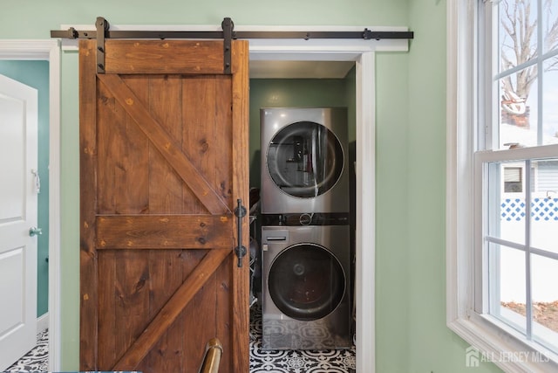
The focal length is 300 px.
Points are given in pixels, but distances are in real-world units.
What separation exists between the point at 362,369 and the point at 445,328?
0.64 m

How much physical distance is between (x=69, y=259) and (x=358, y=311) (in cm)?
175

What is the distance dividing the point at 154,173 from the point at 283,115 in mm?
1142

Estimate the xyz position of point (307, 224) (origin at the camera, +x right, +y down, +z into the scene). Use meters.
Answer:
(0.23, 0.30, 2.39)

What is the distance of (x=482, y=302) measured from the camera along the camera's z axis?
49.0 inches

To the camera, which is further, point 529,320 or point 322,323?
point 322,323

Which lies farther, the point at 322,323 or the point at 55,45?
the point at 322,323

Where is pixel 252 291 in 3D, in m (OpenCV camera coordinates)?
(-0.24, 0.96, 2.72)

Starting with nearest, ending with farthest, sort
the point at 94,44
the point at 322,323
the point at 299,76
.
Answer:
the point at 94,44
the point at 322,323
the point at 299,76

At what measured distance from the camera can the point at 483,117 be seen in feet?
4.16

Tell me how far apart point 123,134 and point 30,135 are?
3.97ft

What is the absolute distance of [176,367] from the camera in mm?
1649

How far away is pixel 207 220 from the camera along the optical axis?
1.65 meters

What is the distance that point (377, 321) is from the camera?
1784 millimetres

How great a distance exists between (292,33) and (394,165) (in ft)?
3.25

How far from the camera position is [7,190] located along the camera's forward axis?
82.9 inches

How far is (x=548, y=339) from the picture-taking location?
975 mm

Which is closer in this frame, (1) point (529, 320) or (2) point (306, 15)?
(1) point (529, 320)

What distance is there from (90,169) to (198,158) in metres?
0.60

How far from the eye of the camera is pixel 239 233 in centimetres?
166

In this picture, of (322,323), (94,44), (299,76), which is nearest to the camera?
(94,44)

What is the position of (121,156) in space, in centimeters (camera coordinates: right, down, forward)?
(-89, -17, 167)

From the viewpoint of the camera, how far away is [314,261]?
243 cm
